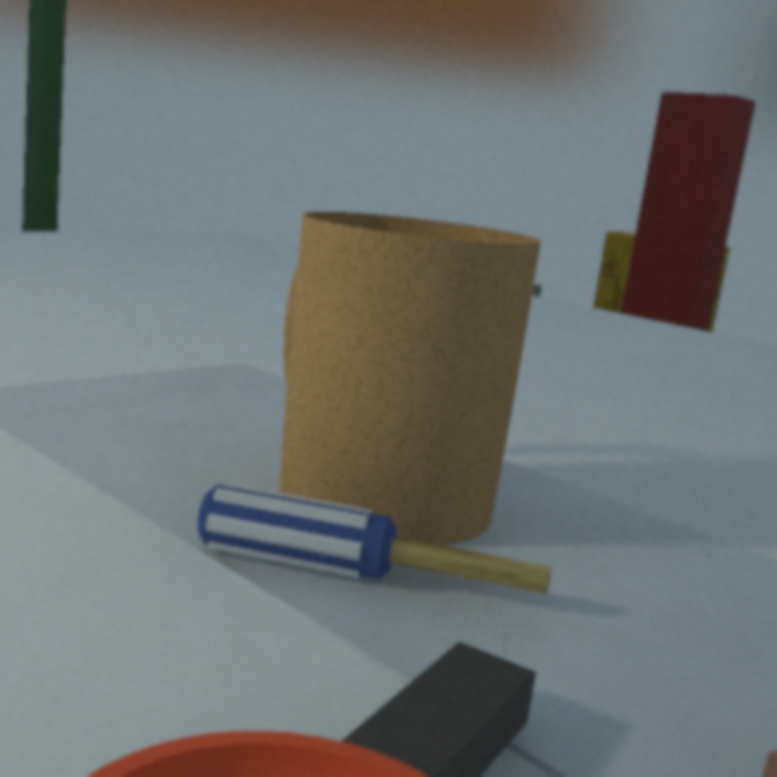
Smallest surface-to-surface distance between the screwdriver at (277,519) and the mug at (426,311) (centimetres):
1.9
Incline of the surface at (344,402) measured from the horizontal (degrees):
89
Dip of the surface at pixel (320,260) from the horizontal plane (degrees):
90
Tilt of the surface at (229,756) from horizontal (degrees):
65
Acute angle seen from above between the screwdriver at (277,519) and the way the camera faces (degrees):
82
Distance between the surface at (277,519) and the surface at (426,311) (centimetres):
9.4
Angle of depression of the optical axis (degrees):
14
